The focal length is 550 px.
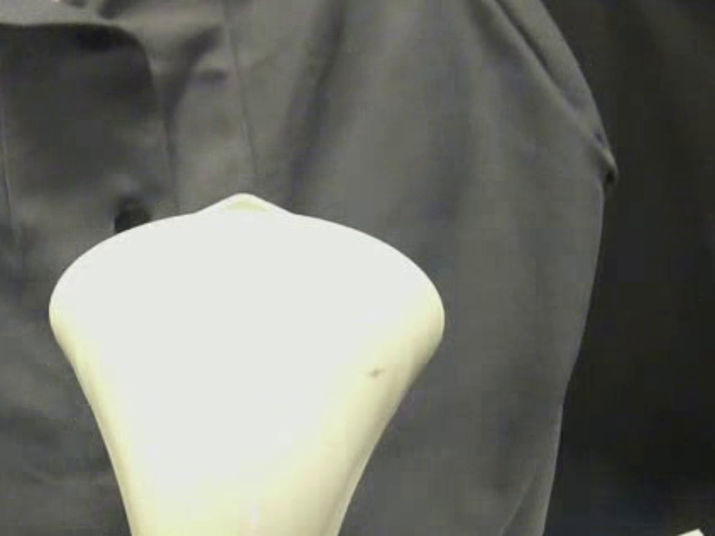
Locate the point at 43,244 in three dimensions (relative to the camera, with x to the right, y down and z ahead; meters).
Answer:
(-0.124, -0.018, 0.201)

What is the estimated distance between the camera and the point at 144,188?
0.687 feet

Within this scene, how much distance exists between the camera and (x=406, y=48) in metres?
0.236

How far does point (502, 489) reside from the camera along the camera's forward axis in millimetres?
313

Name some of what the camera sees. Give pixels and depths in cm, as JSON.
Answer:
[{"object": "steamer", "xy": [237, 438], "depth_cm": 11.0}]

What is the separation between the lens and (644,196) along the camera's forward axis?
3.329ft

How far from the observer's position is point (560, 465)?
117.4 cm

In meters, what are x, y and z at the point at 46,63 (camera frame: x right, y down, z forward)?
(-0.113, -0.105, 0.187)

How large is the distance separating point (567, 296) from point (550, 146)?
3.52 inches

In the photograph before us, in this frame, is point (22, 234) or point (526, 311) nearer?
point (22, 234)

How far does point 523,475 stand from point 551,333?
10.9 cm

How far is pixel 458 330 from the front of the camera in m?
0.272

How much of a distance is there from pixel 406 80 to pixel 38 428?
250mm

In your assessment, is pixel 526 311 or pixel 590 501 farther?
pixel 590 501

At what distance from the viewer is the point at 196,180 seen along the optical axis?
0.216 meters

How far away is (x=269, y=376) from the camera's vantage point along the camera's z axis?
11.8cm

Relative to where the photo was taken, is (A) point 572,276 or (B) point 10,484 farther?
(A) point 572,276

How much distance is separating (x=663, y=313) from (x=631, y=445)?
1.108 ft
